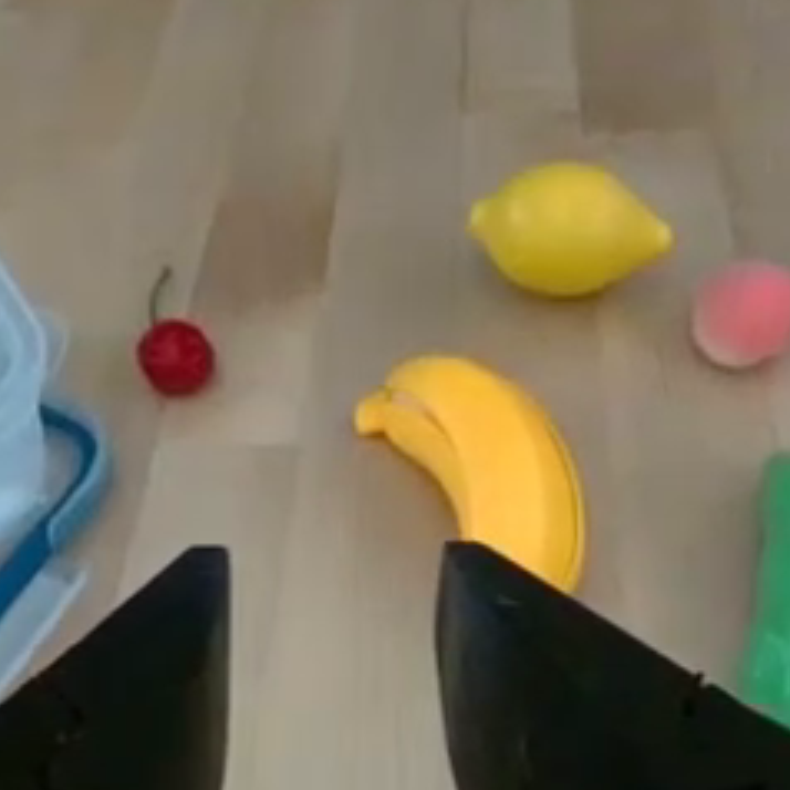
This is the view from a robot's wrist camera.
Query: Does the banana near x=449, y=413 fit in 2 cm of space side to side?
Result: Nope
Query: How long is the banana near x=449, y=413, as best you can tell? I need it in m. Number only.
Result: 0.078
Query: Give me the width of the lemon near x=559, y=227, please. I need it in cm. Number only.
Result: 4.5
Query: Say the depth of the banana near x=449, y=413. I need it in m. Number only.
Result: 0.302
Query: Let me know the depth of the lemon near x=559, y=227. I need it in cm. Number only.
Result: 33.8
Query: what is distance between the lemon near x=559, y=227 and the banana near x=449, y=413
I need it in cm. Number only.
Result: 8.0
